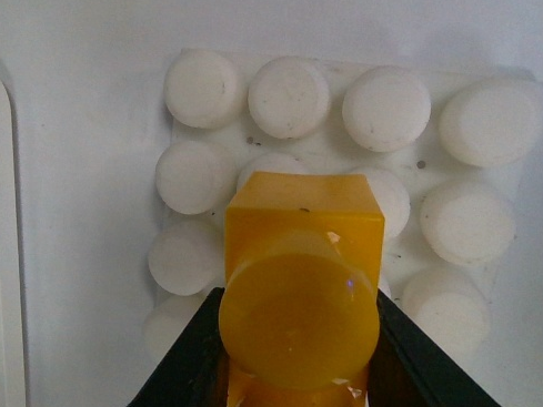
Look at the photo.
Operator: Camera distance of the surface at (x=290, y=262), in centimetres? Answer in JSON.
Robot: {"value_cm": 7.1}
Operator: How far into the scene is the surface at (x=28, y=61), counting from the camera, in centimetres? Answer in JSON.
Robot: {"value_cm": 18.5}
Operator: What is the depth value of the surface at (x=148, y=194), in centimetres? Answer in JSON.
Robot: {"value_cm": 18.0}
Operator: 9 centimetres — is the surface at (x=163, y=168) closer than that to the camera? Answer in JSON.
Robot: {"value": false}
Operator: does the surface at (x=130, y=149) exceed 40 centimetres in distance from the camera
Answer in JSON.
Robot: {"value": false}
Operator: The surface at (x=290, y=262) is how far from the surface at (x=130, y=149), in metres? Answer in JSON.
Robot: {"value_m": 0.128}
